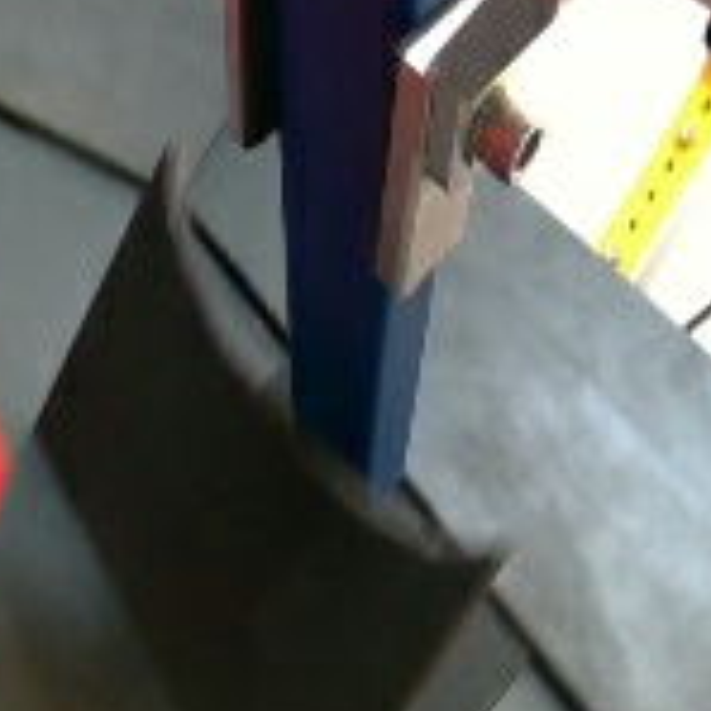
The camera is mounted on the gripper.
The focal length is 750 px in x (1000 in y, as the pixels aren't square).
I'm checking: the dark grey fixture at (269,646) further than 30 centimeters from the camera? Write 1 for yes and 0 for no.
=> 0
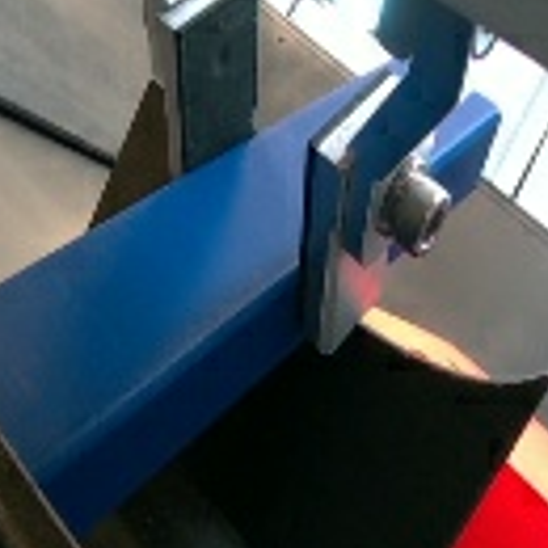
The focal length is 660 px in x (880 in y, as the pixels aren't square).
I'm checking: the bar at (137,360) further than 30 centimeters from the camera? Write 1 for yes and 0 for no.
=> 0
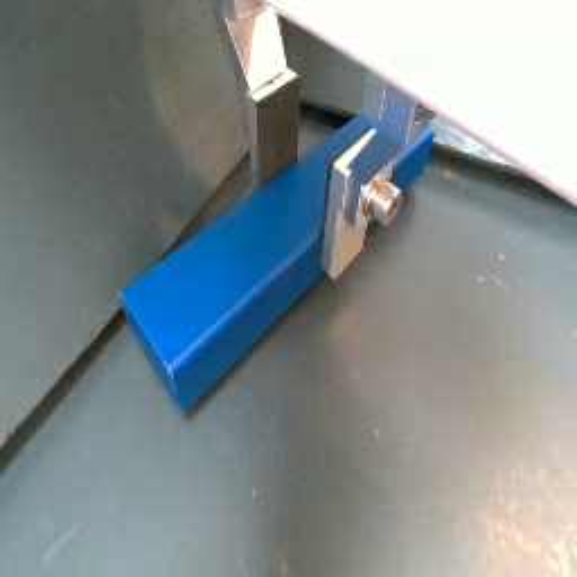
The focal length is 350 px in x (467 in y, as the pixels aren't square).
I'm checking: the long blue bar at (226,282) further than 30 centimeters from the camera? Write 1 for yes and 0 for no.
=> 0
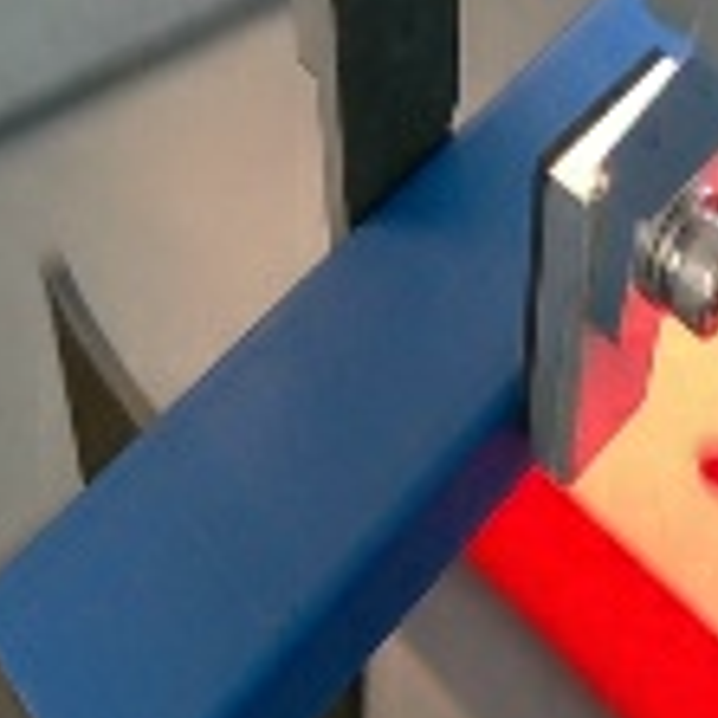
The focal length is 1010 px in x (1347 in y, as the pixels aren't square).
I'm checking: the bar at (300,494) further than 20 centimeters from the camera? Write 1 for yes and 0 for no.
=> 0
